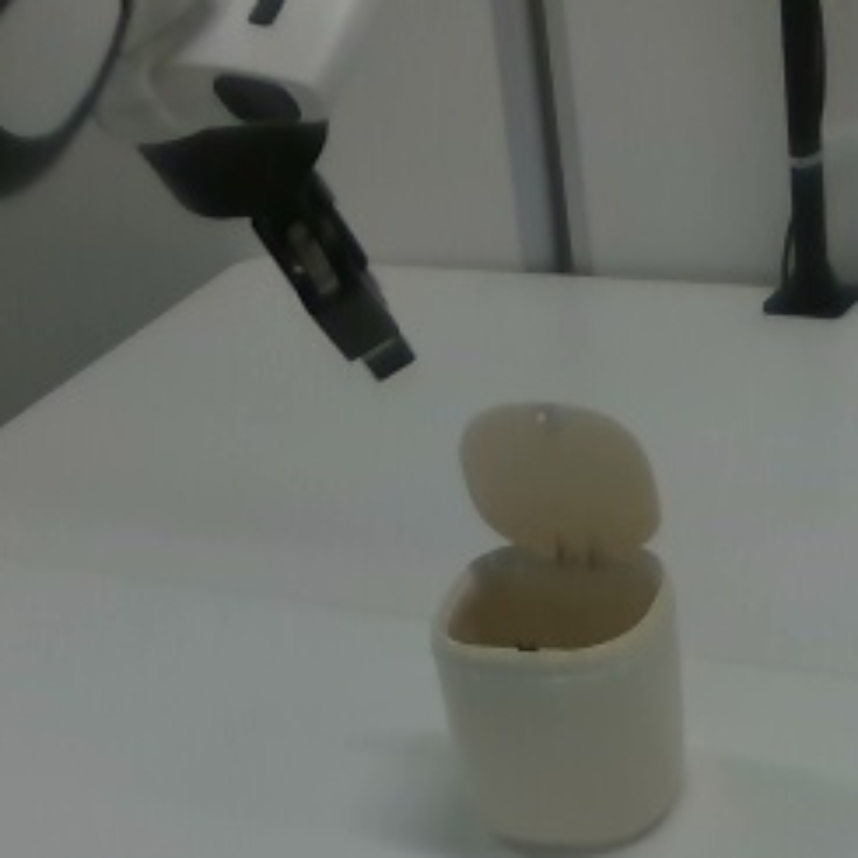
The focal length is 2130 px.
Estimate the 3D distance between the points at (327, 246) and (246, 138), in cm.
7.2
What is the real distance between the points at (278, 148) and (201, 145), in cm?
3.3
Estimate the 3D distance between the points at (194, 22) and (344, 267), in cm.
12.3
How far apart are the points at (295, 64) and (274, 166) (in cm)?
8.0
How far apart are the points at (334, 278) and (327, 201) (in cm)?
4.7
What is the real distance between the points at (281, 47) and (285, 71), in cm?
1.0
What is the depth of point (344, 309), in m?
0.897
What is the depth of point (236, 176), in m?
0.854
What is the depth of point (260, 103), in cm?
79.9
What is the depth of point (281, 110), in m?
0.799
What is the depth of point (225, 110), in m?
0.807
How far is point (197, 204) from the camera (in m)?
0.872
